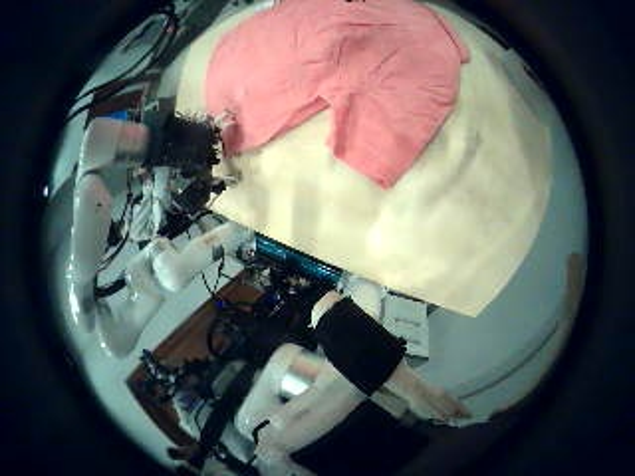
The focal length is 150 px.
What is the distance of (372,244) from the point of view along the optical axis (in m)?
0.29

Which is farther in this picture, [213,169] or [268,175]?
[213,169]

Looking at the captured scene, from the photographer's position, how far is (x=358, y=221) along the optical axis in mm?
284

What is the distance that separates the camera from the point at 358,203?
26.8cm

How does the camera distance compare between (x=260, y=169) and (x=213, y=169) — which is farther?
(x=213, y=169)

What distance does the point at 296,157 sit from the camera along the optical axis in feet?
0.91

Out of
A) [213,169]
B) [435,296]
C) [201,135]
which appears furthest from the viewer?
[213,169]

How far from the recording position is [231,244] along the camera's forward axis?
1.440 ft

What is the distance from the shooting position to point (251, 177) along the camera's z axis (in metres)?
0.34

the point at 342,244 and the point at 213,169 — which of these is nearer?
the point at 342,244

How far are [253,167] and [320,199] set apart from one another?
18.7 centimetres

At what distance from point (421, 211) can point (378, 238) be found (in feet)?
0.32

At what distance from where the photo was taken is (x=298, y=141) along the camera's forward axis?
0.852ft

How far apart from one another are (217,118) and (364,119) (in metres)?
0.33

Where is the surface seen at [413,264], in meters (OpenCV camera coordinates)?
(0.208, 0.064, 0.269)

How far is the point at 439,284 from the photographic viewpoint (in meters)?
0.26

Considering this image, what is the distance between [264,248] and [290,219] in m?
0.22

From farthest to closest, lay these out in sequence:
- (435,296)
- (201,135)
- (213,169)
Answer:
1. (213,169)
2. (435,296)
3. (201,135)

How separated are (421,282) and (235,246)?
0.53 meters

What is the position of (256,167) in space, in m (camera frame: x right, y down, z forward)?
(-0.133, -0.158, 0.325)

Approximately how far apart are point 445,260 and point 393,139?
0.25 meters

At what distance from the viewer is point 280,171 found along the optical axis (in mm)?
305

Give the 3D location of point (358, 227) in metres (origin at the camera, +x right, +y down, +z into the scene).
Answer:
(0.090, -0.014, 0.289)
